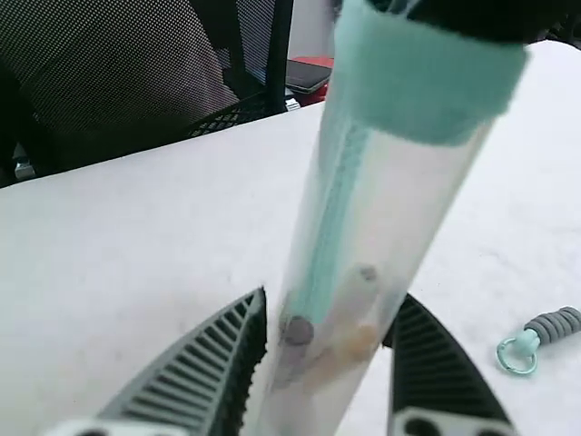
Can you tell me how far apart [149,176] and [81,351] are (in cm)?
20.9

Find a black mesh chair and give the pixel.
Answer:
(136, 74)

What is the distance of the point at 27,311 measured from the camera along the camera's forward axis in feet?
1.016

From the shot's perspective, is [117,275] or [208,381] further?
[117,275]

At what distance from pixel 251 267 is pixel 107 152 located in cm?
43.6

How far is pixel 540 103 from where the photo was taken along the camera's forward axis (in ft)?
1.629

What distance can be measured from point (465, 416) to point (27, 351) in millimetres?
301

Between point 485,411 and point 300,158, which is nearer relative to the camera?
point 485,411

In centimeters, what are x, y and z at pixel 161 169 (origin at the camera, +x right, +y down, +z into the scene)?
(-14.1, -5.5, 44.7)

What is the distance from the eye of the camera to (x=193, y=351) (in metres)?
0.095

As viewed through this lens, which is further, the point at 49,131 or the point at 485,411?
the point at 49,131

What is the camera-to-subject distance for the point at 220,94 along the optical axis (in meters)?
0.652

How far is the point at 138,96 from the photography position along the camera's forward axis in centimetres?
58.7

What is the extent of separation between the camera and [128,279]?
32.6 centimetres

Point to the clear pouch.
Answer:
[381,200]

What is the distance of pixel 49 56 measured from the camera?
51.4 cm

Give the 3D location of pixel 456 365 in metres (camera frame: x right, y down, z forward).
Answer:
(0.037, 0.033, 0.092)

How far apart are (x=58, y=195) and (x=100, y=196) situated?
0.151 ft

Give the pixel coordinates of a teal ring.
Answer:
(536, 341)

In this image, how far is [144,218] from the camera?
38.4 cm
